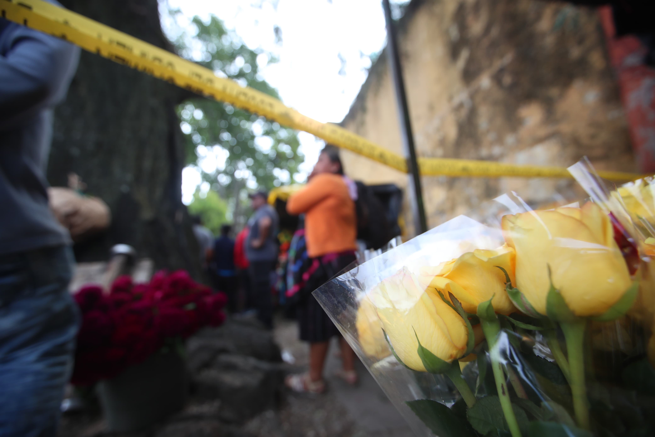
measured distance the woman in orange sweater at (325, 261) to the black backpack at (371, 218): 0.55 metres
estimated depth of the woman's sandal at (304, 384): 2.57 metres
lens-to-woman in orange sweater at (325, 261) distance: 2.26 metres
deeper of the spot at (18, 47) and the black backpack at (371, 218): the black backpack at (371, 218)
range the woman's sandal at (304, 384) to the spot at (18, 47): 2.24 metres
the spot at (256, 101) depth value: 1.34 metres
